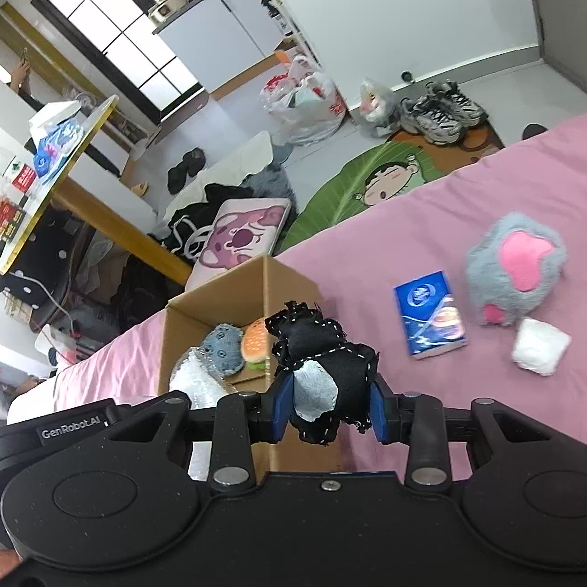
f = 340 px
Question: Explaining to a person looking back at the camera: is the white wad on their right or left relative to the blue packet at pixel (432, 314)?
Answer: left

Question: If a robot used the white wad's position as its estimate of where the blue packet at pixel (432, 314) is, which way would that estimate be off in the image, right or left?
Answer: right

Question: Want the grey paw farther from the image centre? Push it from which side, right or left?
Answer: left

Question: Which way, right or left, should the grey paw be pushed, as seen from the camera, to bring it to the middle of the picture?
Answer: left

